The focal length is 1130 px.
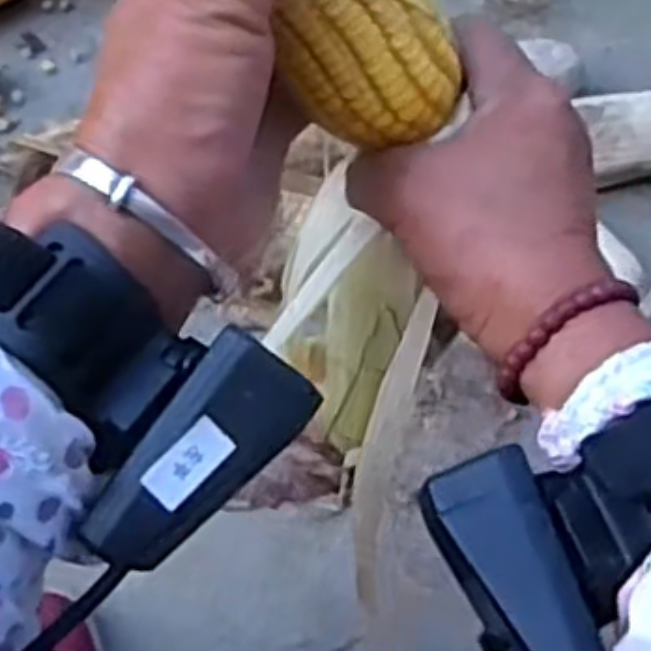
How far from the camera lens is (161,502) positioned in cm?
29.8

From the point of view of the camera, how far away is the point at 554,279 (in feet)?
1.09

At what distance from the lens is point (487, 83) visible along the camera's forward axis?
360 millimetres

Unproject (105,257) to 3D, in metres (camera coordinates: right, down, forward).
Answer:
(-0.057, -0.018, 0.292)

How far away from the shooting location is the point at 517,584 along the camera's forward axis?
1.040ft

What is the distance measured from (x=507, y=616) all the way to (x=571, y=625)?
0.69 inches

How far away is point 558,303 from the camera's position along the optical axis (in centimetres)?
32.7

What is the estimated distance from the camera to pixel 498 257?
336 millimetres

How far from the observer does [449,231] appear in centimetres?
34.1

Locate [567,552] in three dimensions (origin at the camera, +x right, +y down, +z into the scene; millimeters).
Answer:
(67, 63, 316)

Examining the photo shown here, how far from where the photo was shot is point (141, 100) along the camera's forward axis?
29.8cm

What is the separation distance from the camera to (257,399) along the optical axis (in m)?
0.31

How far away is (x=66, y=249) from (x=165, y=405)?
4.8 centimetres

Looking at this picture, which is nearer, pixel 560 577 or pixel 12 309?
pixel 12 309

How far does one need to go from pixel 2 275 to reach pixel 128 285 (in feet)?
0.10

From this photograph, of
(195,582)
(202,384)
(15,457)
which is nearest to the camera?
(15,457)

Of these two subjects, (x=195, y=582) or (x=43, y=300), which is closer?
(x=43, y=300)

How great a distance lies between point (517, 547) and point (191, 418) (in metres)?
0.10

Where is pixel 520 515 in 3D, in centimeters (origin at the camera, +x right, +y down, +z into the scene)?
(5.5, 5.4, 32.1)

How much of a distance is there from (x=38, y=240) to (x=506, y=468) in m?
0.14

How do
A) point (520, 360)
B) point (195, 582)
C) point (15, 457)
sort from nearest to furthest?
point (15, 457), point (520, 360), point (195, 582)

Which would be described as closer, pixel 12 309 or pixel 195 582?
pixel 12 309

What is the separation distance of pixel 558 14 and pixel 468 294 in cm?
60.3
